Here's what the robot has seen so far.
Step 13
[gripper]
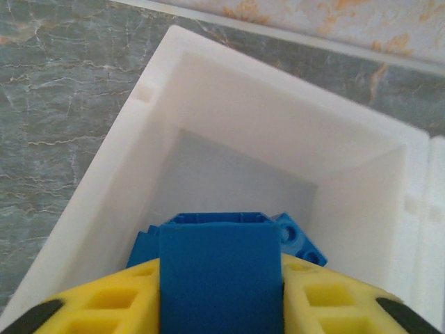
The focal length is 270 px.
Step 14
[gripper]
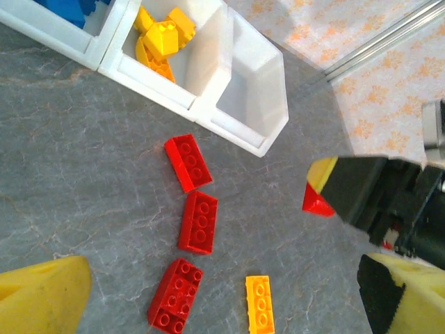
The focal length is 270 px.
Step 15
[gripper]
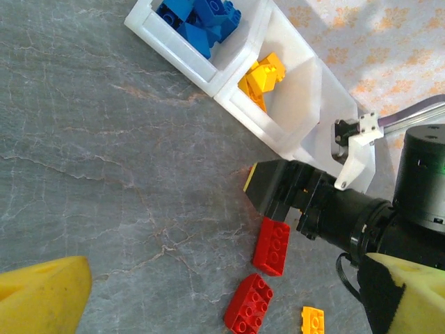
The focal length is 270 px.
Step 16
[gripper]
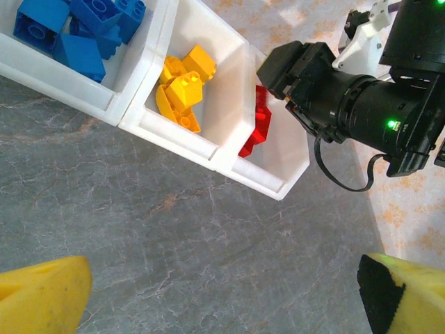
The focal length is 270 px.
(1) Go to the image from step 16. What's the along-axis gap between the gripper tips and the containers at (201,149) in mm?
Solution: approximately 208 millimetres
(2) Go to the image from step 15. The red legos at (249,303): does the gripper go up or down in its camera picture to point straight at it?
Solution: down
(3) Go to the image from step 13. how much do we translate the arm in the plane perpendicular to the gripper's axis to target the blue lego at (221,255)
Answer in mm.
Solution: 0 millimetres left; 21 millimetres up
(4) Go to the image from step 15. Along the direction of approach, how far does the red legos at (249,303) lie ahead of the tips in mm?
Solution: approximately 119 millimetres
